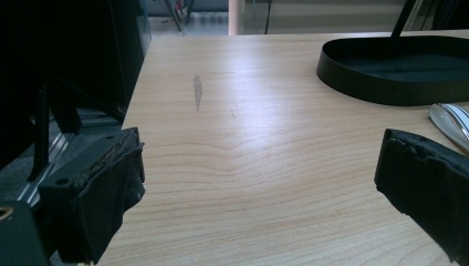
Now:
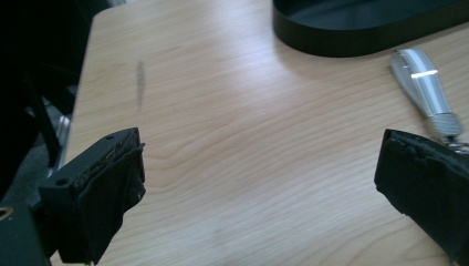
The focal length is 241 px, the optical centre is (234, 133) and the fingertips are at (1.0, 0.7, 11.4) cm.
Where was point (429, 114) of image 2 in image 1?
out of view
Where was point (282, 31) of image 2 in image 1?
[327, 75]
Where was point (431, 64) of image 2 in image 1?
out of view
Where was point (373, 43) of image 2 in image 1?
[412, 97]
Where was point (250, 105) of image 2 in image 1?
[304, 124]
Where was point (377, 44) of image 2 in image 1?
[416, 99]
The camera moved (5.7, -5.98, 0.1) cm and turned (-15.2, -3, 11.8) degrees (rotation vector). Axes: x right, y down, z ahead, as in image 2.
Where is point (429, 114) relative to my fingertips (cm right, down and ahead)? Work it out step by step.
Same point in image 1: out of view, so can't triangulate
Depth by eye ~ 17.2 cm
Right of the camera ~ 14.1 cm
Down from the camera ~ -1.3 cm
Offset = (right, down, depth) - fingertips = (14.1, -1.3, 17.2) - (1.0, 0.7, 11.4) = (13.1, -2.0, 5.8) cm
Would the fingertips close on that exact spot? no
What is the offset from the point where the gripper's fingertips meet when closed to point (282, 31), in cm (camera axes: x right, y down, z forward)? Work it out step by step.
Same point in image 1: (327, 75)
Lens distortion: small
Without the rotation = (327, 75) rotated by (15.2, 3, -11.8) degrees = (331, -24)
Disparity in y = -24 - 31 = -55 px
Pixels from centre = -24 - 133 = -157 px
Depth = (focal length * move down - pixels from centre * move ahead) / disparity = (241 * (-5.98) - (-157) * 0.1) / (-55) = (-1441.18 - (-15.7)) / (-55) = -1425.48 / (-55) = 25.9 cm
Right of the camera = (x - centre x) * depth / focal length = (282 - 234) * 25.9 / 241 = 5.2 cm
Down from the camera = (y - centre y) * depth / focal length = (31 - 133) * 25.9 / 241 = -11.0 cm
Offset = (right, down, depth) - fingertips = (5.2, -11.0, 25.9) - (1.0, 0.7, 11.4) = (4.2, -11.7, 14.5) cm
Would the fingertips close on that exact spot? no
